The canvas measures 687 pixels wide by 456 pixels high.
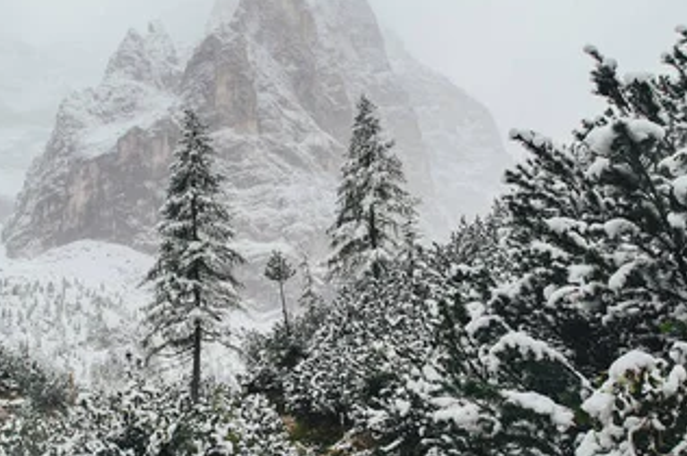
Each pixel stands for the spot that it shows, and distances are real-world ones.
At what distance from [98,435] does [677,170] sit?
29.5 ft

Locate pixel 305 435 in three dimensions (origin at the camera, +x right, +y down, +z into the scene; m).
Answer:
(-1.25, 6.70, 21.52)

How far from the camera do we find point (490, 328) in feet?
19.3

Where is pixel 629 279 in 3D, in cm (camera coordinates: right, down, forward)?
(168, 31, 411)

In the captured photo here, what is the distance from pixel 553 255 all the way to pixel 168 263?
20.5 meters

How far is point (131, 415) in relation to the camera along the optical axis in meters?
10.5

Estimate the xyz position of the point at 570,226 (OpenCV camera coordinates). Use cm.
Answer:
(158, 0, 488)

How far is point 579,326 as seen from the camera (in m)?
5.91

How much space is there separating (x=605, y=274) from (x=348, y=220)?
27.9 metres

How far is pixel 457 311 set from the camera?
6016 mm

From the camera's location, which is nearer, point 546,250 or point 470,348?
point 546,250

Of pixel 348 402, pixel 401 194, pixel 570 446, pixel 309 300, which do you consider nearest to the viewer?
pixel 570 446

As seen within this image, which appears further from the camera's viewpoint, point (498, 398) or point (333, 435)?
point (333, 435)

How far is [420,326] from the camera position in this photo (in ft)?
48.5

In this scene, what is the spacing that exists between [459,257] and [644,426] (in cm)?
2839

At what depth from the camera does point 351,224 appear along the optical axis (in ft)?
106

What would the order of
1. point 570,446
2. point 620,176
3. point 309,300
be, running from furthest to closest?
point 309,300 → point 570,446 → point 620,176

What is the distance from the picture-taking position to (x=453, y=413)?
16.5ft

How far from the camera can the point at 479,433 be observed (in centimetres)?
499

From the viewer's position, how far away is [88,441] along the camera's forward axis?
10217mm

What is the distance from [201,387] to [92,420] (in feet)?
36.1

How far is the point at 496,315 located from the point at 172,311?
19886 mm

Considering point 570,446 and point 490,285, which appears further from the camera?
point 490,285
